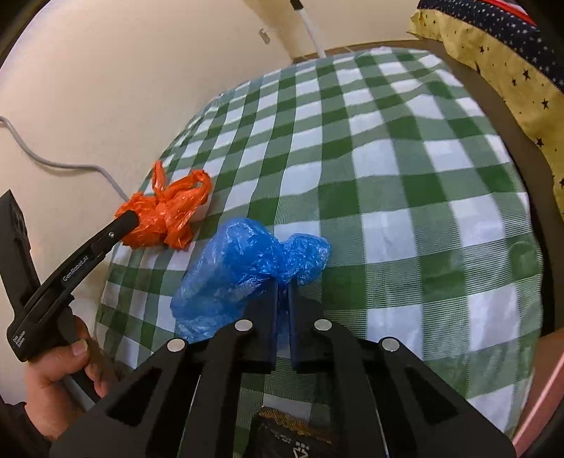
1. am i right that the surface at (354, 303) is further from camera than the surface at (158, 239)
no
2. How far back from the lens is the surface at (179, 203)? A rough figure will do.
182 mm or so.
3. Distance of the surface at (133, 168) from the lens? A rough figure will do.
The surface at (133, 168) sits about 304 mm away.
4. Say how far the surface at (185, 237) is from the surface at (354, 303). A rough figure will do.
It comes to 158 mm.
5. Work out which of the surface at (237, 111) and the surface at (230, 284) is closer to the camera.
Looks like the surface at (230, 284).
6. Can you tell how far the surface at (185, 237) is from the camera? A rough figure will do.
Around 192 mm.
